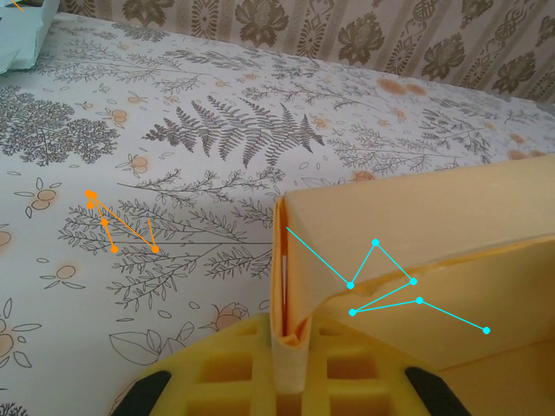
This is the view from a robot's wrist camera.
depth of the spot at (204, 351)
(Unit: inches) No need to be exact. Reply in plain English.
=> From the viewpoint of this photo, the spot at (204, 351) is 3 inches away.
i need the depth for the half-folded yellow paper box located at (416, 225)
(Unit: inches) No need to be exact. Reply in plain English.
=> Looking through the camera, the half-folded yellow paper box located at (416, 225) is about 3 inches away.
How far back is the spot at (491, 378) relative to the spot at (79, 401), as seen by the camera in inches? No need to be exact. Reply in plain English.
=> From the camera, the spot at (491, 378) is more distant than the spot at (79, 401) by 1 inch.
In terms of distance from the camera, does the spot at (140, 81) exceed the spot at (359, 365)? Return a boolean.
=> True
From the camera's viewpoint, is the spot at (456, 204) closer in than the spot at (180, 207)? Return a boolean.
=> True
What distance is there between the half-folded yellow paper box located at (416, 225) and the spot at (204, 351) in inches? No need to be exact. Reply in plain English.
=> A straight line from the half-folded yellow paper box located at (416, 225) to the spot at (204, 351) would be 2 inches long.
